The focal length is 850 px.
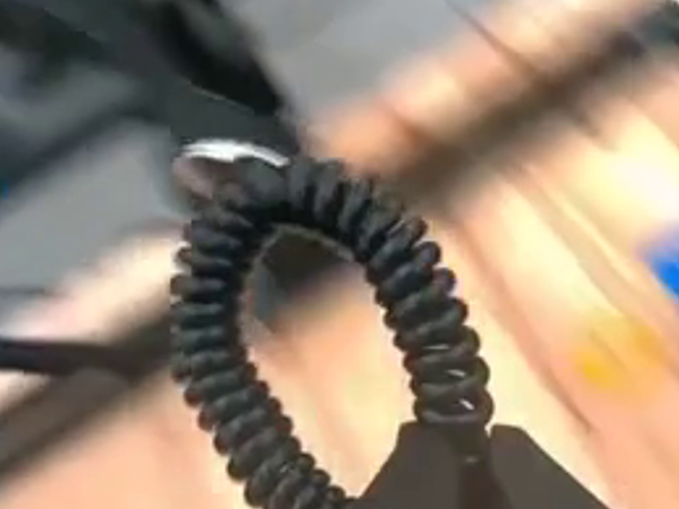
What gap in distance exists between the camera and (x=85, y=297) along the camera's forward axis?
83.1cm

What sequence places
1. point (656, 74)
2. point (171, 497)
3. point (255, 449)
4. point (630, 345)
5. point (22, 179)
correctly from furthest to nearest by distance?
point (22, 179), point (656, 74), point (171, 497), point (630, 345), point (255, 449)

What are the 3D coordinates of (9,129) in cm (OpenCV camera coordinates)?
(-37.0, -13.8, 98.1)

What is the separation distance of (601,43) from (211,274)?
670mm

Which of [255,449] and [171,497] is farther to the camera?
[171,497]

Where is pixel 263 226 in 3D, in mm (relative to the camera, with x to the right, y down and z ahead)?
(-10, -3, 114)

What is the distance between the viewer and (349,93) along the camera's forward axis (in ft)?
7.858

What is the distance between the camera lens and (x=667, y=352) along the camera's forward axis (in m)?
0.523

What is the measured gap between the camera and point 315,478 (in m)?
0.112

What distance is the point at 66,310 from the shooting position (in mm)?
828

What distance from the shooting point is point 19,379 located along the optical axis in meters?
0.777

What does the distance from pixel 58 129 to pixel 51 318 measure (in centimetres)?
22.7

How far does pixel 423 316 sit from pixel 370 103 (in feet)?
2.406

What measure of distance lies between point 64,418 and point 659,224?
0.500 m

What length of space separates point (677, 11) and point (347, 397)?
0.412 m

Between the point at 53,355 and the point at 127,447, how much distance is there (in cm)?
9.3

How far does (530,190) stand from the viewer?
664mm

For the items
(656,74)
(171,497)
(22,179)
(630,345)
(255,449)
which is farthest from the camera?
(22,179)

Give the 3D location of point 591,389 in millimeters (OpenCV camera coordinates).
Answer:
(161, 86, 531)

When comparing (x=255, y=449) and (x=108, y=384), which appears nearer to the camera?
(x=255, y=449)

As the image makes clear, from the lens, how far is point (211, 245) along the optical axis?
0.114 m

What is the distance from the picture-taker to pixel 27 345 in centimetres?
66.7
